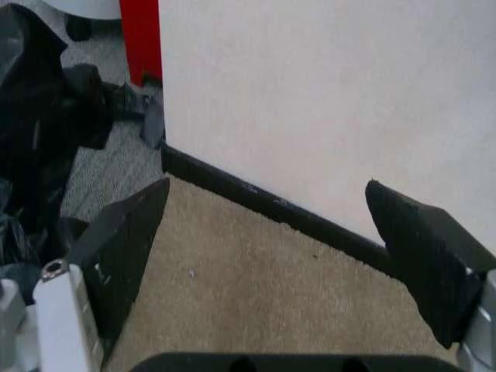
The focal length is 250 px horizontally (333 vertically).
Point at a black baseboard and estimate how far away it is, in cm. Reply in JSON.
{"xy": [180, 164], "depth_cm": 48.6}
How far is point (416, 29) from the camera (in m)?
0.267
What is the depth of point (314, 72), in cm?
32.4
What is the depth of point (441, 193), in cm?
37.2
